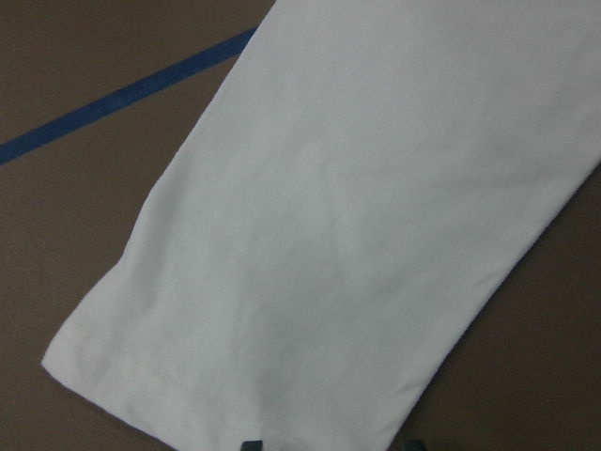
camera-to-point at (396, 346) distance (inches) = 6.6
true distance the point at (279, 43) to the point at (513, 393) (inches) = 7.0
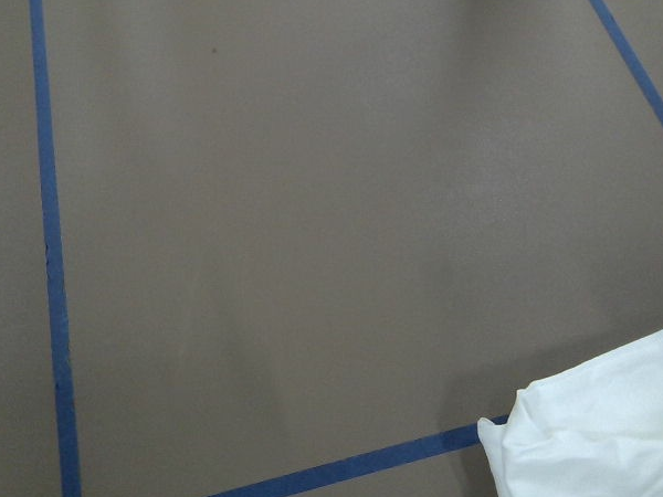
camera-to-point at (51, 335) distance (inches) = 11.4
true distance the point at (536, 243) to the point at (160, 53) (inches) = 11.1
